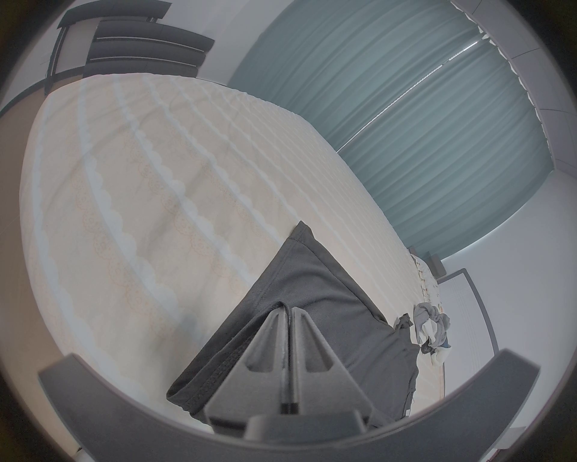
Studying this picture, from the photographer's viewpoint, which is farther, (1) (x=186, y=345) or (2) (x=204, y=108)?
(2) (x=204, y=108)

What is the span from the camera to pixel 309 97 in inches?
51.83

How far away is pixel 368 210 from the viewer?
791 millimetres

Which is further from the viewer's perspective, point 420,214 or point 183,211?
point 420,214

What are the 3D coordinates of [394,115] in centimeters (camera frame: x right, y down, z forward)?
(98.5, -107.0, 105.5)

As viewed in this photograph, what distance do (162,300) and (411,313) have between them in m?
0.807

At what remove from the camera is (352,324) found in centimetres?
23.0

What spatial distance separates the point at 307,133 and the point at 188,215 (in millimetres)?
922

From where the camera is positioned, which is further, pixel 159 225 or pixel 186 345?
pixel 159 225

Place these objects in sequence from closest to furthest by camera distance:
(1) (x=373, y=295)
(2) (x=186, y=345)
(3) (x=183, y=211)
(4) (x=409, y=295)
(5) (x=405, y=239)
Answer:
(2) (x=186, y=345) < (3) (x=183, y=211) < (1) (x=373, y=295) < (4) (x=409, y=295) < (5) (x=405, y=239)

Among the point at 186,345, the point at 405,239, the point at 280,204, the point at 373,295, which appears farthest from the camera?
the point at 405,239

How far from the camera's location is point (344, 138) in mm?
1366

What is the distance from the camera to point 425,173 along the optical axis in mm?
1139

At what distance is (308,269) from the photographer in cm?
22.6

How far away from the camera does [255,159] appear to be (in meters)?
0.297

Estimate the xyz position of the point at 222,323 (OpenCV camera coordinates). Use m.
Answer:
(-0.060, 0.085, 0.126)

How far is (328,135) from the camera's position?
141.9 cm

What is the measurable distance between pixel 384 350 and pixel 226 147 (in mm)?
515

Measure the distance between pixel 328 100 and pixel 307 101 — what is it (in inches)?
8.70

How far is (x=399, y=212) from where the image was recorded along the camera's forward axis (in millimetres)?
1426

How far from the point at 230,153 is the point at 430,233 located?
6.634 ft

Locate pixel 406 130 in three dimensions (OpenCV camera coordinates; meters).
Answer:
(1.094, -0.933, 1.068)

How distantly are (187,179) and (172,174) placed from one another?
21 millimetres
